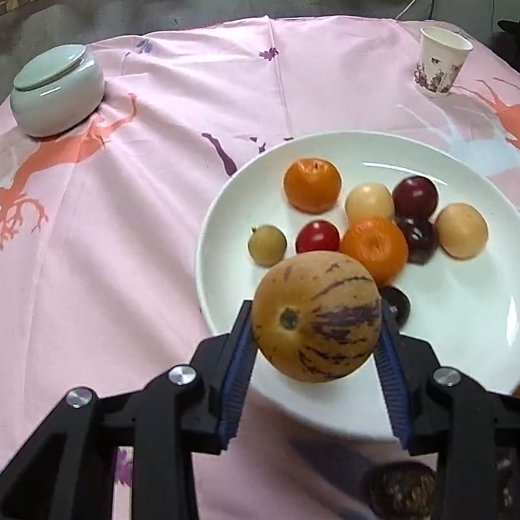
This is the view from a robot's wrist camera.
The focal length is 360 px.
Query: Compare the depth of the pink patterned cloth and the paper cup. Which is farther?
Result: The paper cup
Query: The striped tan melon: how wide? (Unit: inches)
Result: 1.5 in
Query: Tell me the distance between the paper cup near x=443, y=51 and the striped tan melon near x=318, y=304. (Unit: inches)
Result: 15.7 in
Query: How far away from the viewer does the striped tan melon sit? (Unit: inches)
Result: 3.8 in
